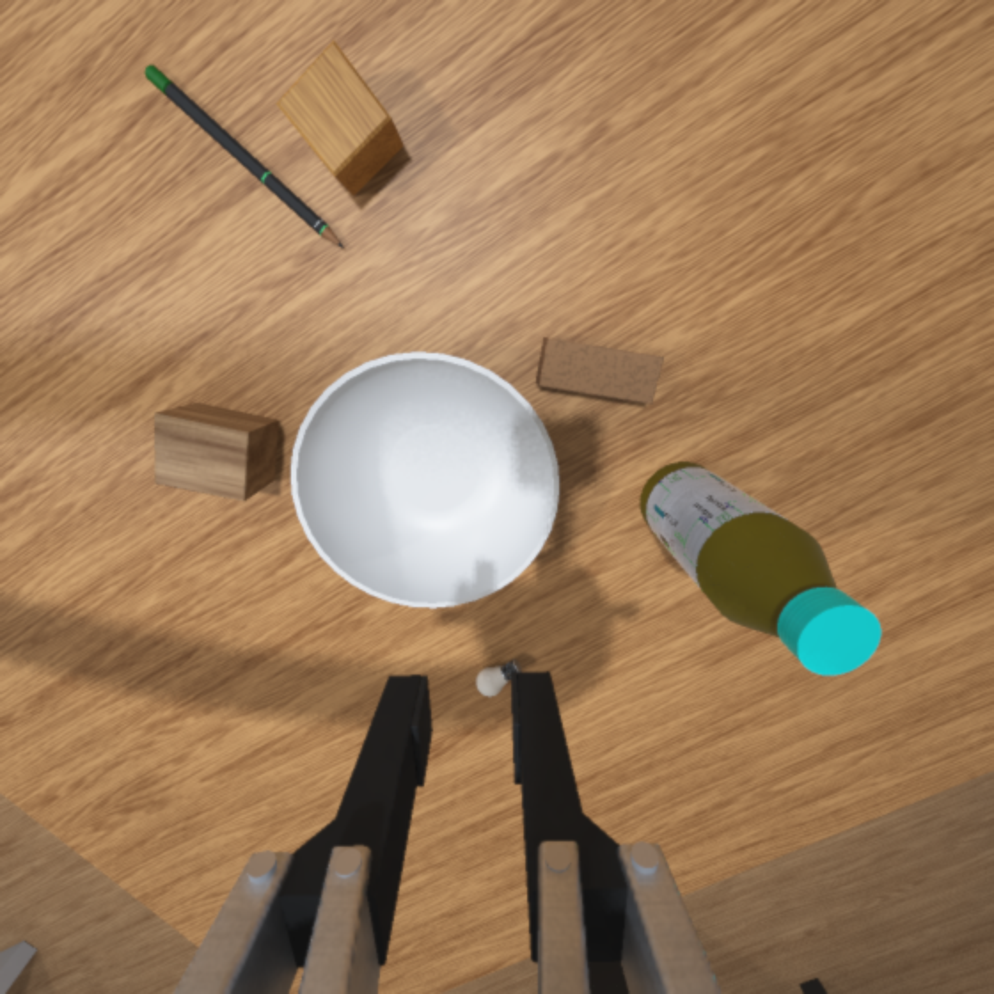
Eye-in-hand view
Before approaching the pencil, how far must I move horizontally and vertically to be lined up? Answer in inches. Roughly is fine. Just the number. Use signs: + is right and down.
[-5, -7]

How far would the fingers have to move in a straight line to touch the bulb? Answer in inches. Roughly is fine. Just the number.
9

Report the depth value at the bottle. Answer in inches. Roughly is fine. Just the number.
8

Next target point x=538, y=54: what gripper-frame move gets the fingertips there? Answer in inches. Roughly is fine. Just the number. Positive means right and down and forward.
[1, -9, 8]

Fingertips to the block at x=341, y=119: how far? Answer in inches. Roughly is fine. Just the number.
10

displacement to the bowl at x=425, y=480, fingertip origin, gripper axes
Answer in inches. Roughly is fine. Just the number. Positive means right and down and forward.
[-2, 0, 7]

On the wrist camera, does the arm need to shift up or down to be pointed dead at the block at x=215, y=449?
up

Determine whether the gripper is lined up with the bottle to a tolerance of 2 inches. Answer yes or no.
No

